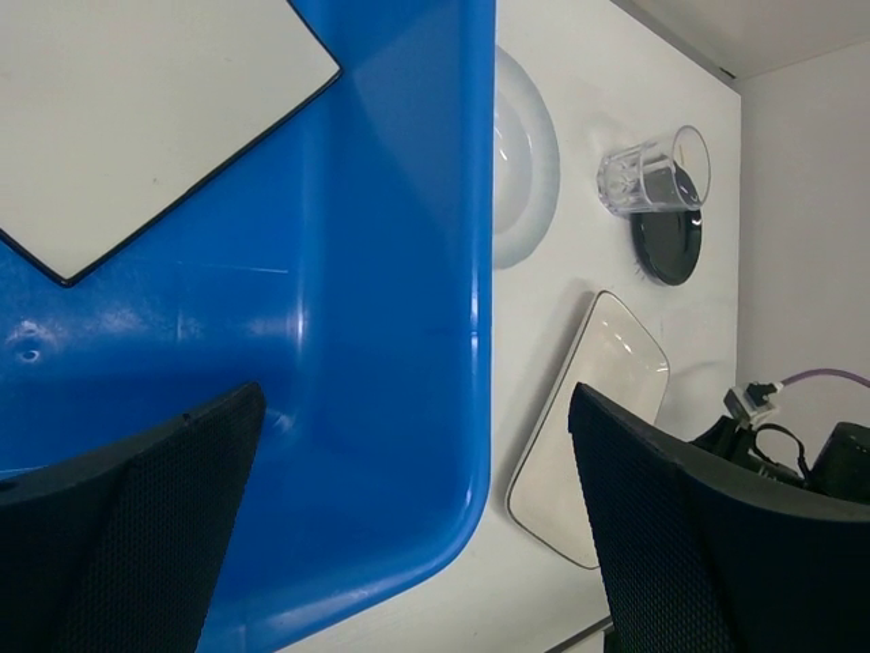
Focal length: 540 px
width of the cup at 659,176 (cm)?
7 cm
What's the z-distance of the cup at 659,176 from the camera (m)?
0.53 m
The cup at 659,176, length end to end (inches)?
4 in
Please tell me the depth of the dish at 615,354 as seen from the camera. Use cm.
60 cm
